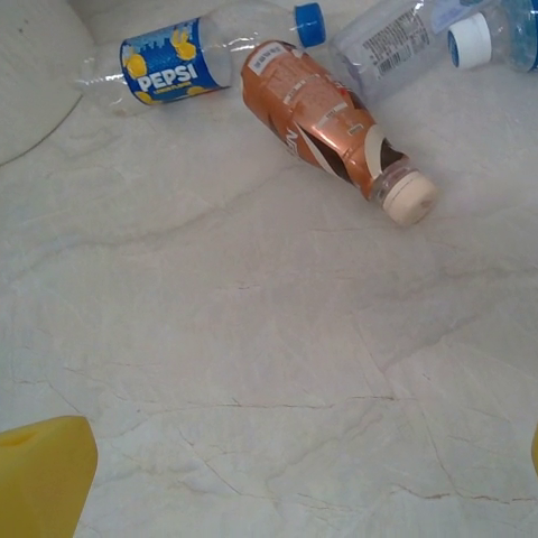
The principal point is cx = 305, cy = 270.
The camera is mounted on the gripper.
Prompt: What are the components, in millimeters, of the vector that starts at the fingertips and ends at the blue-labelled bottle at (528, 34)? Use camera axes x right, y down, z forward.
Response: (136, -181, 176)

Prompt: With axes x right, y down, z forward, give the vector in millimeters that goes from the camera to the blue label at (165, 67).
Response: (-117, -169, 365)

